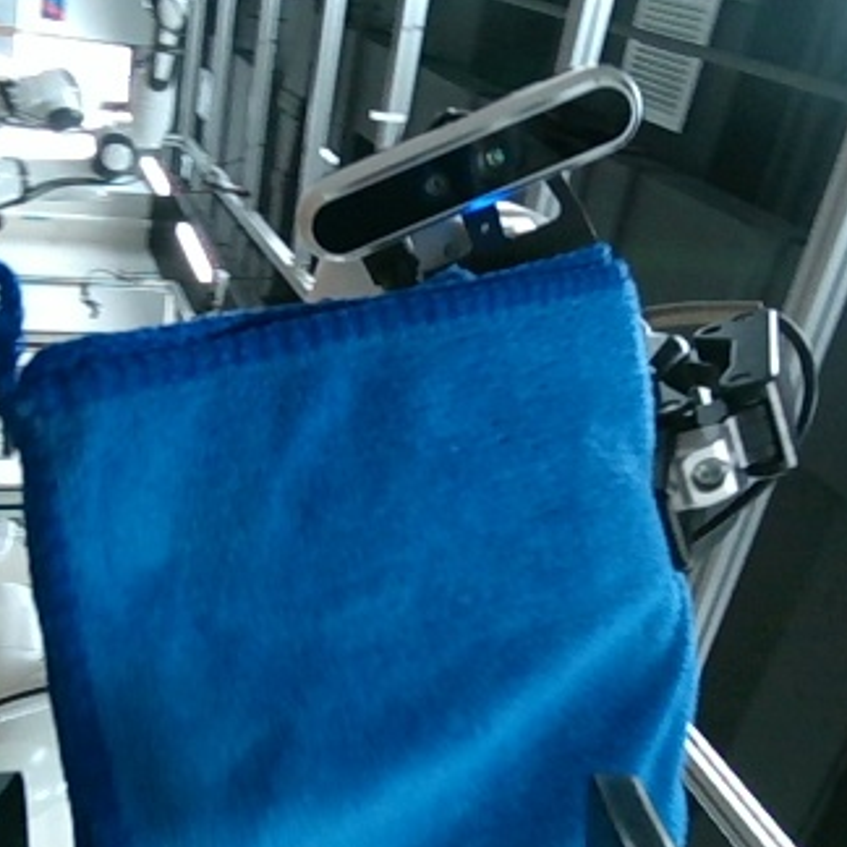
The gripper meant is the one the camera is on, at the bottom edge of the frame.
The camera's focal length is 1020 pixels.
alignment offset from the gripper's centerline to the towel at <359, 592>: right: 0.008 m, up: 0.032 m
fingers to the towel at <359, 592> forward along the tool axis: 0.042 m
